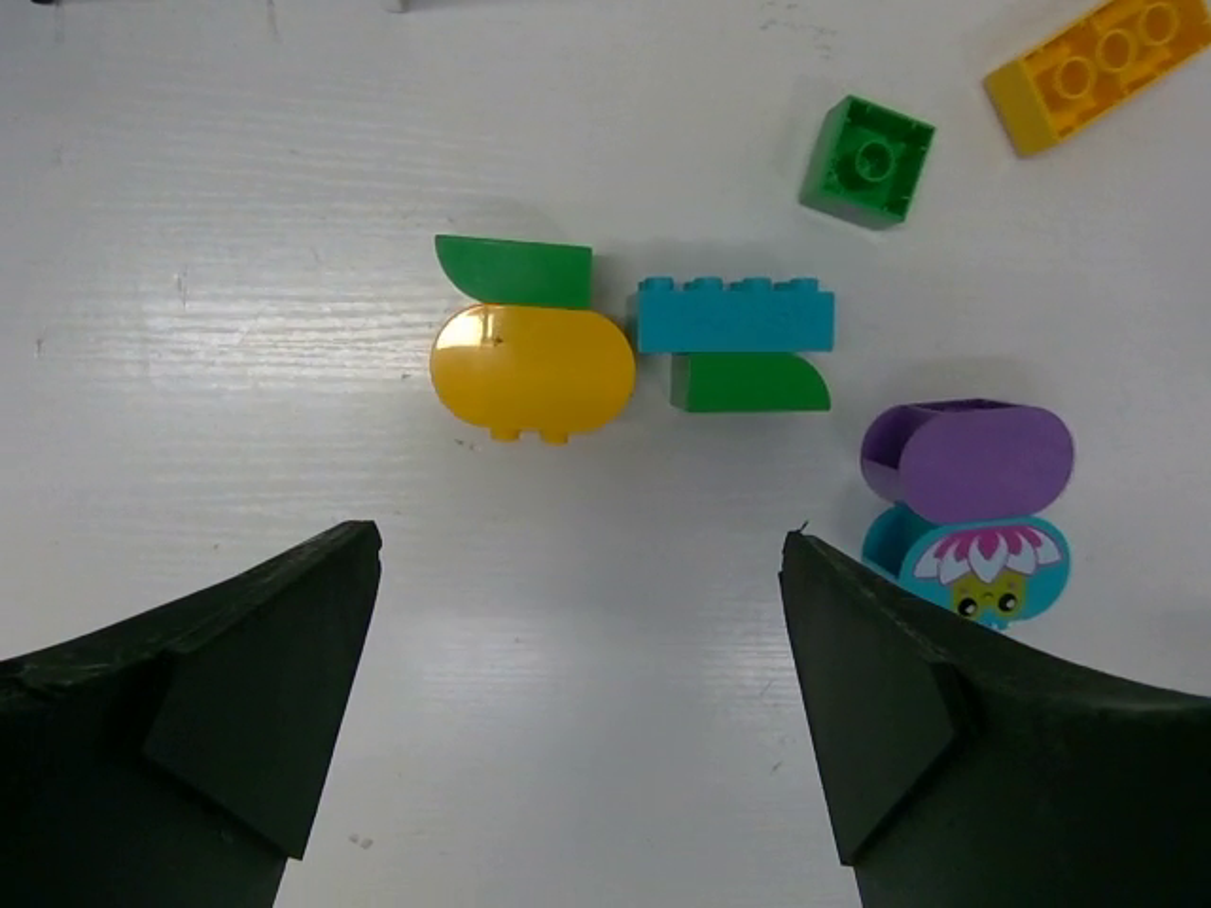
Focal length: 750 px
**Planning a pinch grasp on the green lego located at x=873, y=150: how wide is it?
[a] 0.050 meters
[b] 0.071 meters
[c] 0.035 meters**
[c] 0.035 meters

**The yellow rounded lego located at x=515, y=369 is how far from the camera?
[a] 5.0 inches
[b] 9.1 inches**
[b] 9.1 inches

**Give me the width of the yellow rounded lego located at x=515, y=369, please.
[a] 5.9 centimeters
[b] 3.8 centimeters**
[b] 3.8 centimeters

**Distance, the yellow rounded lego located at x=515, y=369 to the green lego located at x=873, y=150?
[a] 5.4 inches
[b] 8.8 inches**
[a] 5.4 inches

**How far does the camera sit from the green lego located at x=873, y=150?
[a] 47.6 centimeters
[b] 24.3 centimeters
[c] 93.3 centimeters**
[b] 24.3 centimeters

